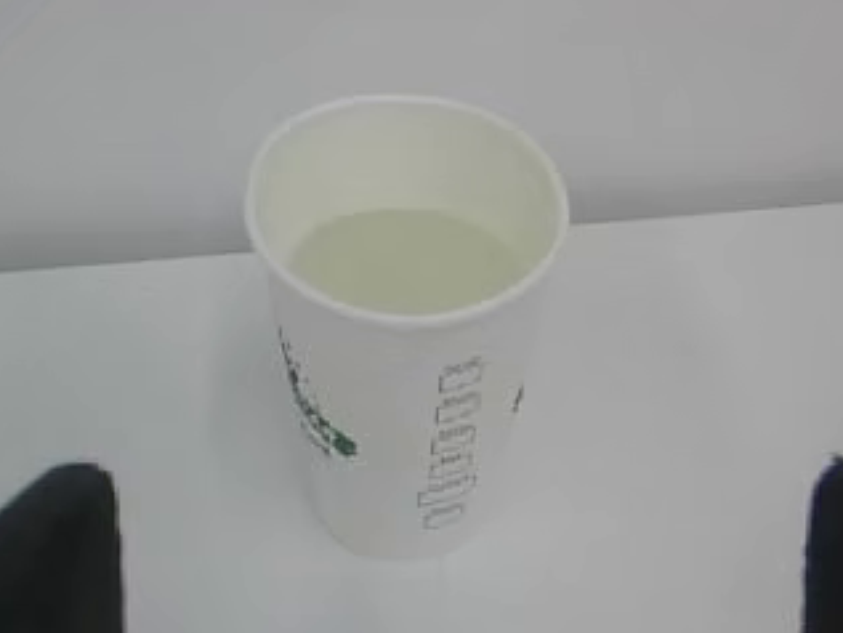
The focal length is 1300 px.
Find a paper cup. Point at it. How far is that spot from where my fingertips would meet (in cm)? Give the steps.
Where the fingertips would meet: pixel (463, 559), depth ≈ 12.0 cm
Paper cup: pixel (405, 397), depth ≈ 32.5 cm
Ahead = object depth - fingertip depth = 32.5 - 12.0 = 20.5 cm
Right of the fingertips ≈ -1.1 cm
Down from the fingertips ≈ 1.4 cm
Total distance = √(ahead² + right² + down²) = √(20.5² + (-1.1)² + 1.4²) = 20.6 cm
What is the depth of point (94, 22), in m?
0.440
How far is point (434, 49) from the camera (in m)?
0.468
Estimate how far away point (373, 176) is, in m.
0.378
